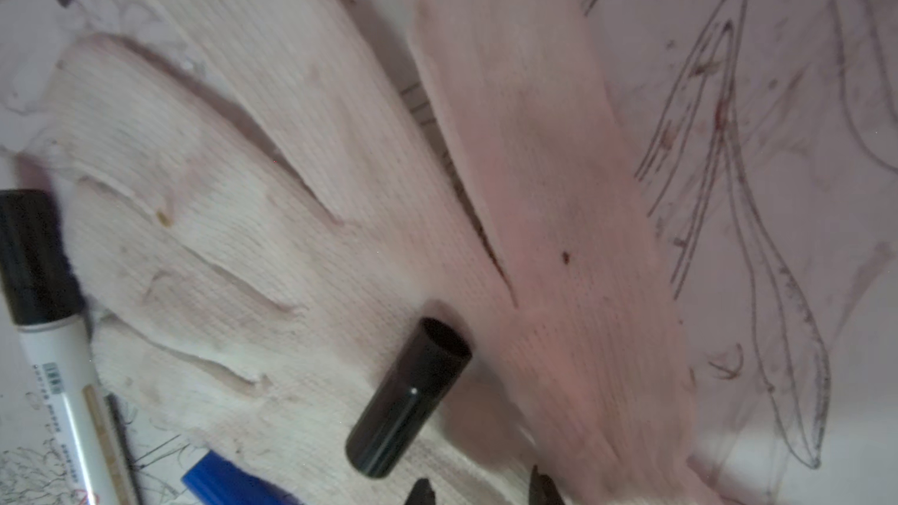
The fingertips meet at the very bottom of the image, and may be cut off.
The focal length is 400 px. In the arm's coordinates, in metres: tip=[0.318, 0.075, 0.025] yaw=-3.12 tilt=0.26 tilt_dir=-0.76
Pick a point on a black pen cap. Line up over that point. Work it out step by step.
Black pen cap: at (408, 399)
Where the gripper would land: (490, 470)
Gap right in the image: about -0.015 m
Gap up in the image: about 0.027 m
Image right, in the arm's axes = (cos(yaw), sin(yaw)) = (cos(-3.12), sin(-3.12)) = (-1.000, -0.022)
Image up, in the arm's axes = (-sin(yaw), cos(yaw)) = (0.022, -1.000)
Move = gap right * image right + gap up * image up = -0.015 * (-1.000, -0.022) + 0.027 * (0.022, -1.000) = (0.016, -0.027) m
New position = tip + move = (0.318, 0.075) + (0.016, -0.027) = (0.334, 0.048) m
Length of the move = sqrt(0.016^2 + (-0.027)^2) = 0.031 m
Lined up before moving (within 0.02 m)? 0.031 >= 0.02, so no
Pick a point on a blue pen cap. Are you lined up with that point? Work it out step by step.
Blue pen cap: at (241, 502)
Where the gripper would land: (490, 470)
Gap right in the image: about -0.076 m
Gap up in the image: about -0.021 m
Image right, in the arm's axes = (cos(yaw), sin(yaw)) = (cos(-3.12), sin(-3.12)) = (-1.000, -0.022)
Image up, in the arm's axes = (-sin(yaw), cos(yaw)) = (0.022, -1.000)
Move = gap right * image right + gap up * image up = -0.076 * (-1.000, -0.022) + (-0.021) * (0.022, -1.000) = (0.076, 0.023) m
New position = tip + move = (0.318, 0.075) + (0.076, 0.023) = (0.394, 0.098) m
Length of the move = sqrt(0.076^2 + 0.023^2) = 0.079 m
Lined up (within 0.02 m)? 0.079 >= 0.02, so no
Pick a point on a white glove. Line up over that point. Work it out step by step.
White glove: at (268, 274)
Where the gripper would land: (490, 470)
Gap right in the image: about -0.056 m
Gap up in the image: about 0.048 m
Image right, in the arm's axes = (cos(yaw), sin(yaw)) = (cos(-3.12), sin(-3.12)) = (-1.000, -0.022)
Image up, in the arm's axes = (-sin(yaw), cos(yaw)) = (0.022, -1.000)
Move = gap right * image right + gap up * image up = -0.056 * (-1.000, -0.022) + 0.048 * (0.022, -1.000) = (0.057, -0.047) m
New position = tip + move = (0.318, 0.075) + (0.057, -0.047) = (0.375, 0.028) m
Length of the move = sqrt(0.057^2 + (-0.047)^2) = 0.074 m
Lined up before moving (within 0.02 m)? 0.074 >= 0.02, so no
